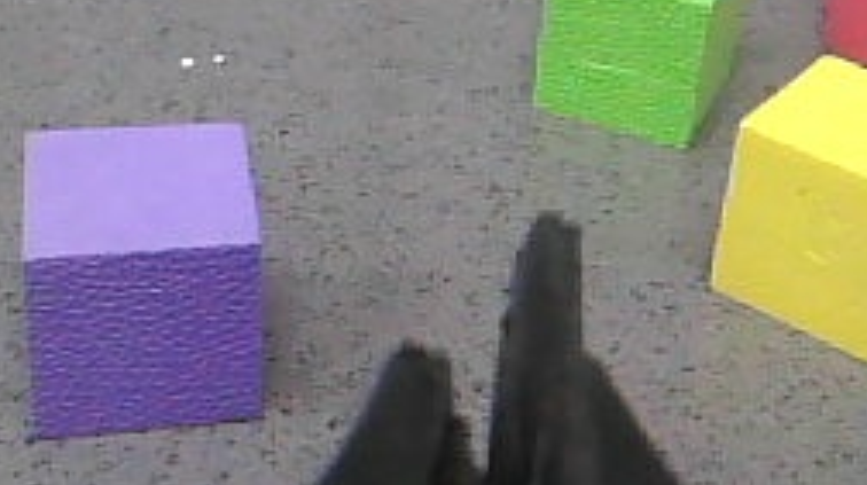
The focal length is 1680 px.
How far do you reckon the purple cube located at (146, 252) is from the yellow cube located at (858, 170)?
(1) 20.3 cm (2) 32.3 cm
1
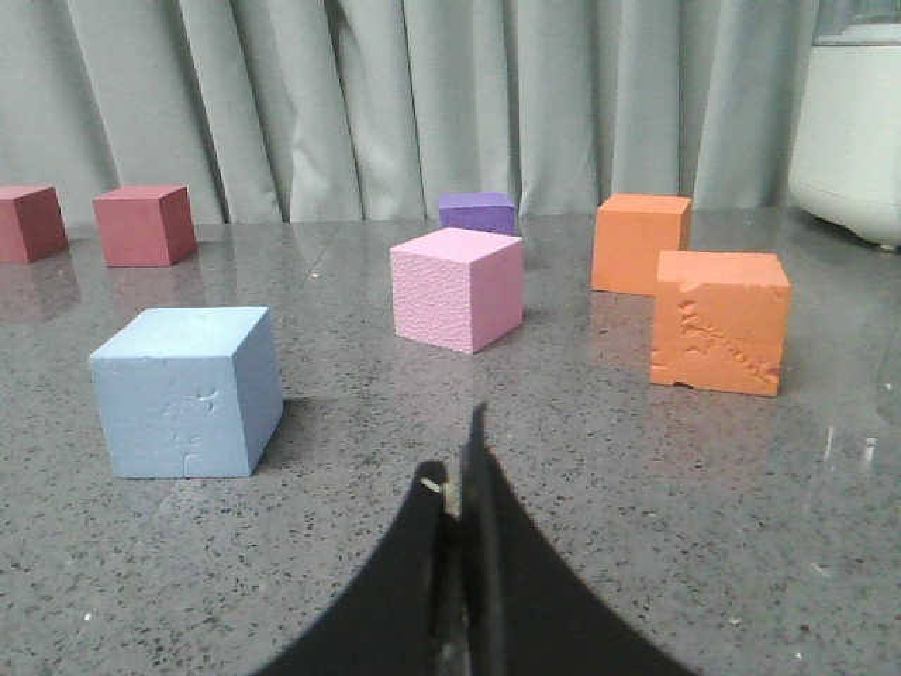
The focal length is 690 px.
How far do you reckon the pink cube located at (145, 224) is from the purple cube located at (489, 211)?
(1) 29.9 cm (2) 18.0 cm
1
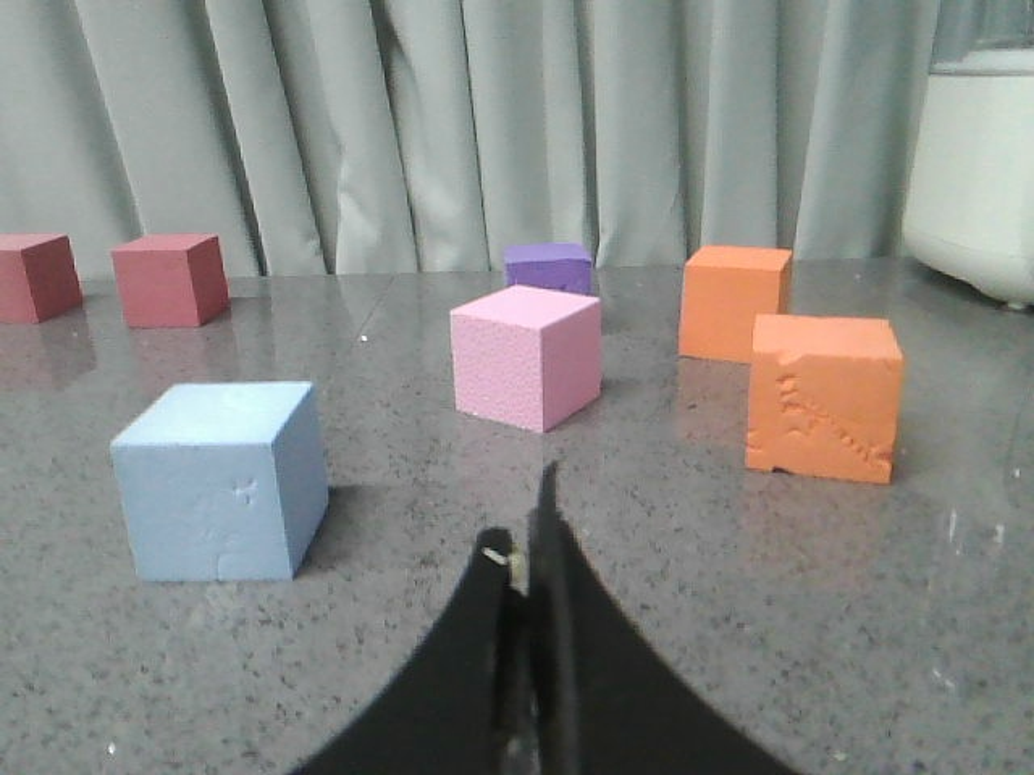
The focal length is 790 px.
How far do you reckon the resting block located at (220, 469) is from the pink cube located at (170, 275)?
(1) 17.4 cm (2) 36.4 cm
2
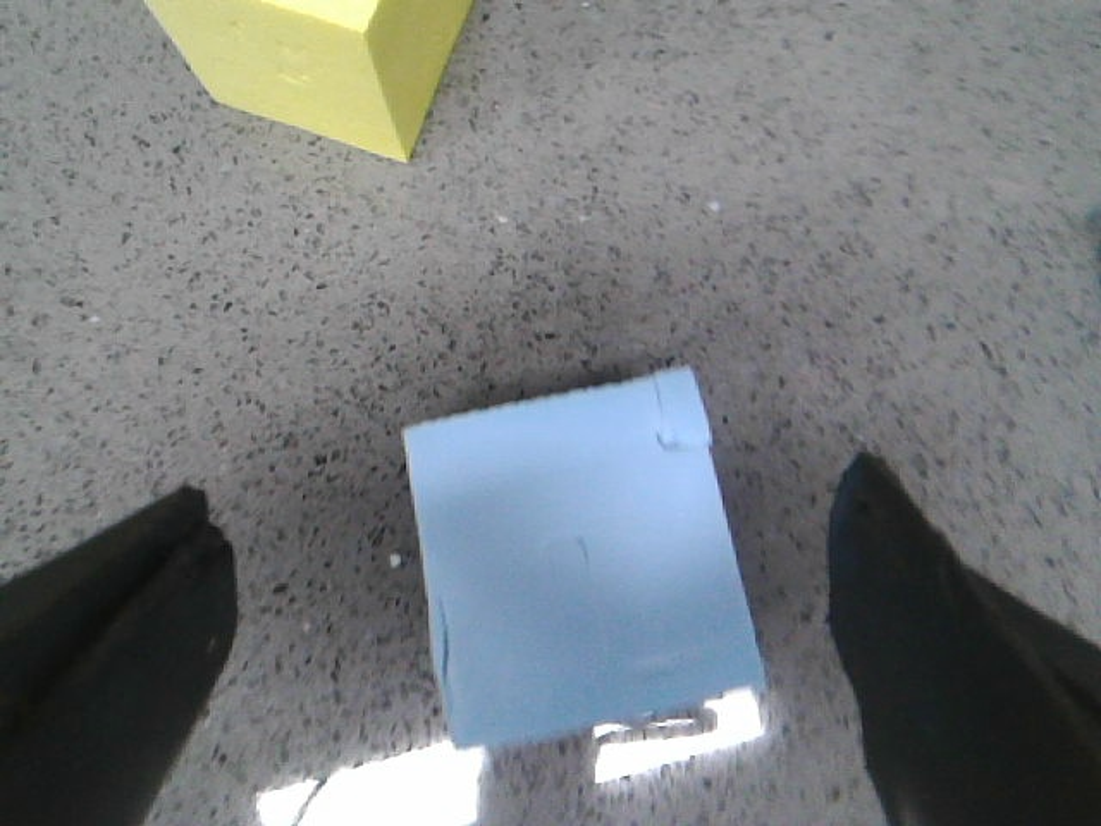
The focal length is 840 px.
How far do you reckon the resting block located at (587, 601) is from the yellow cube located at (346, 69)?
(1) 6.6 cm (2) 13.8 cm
2
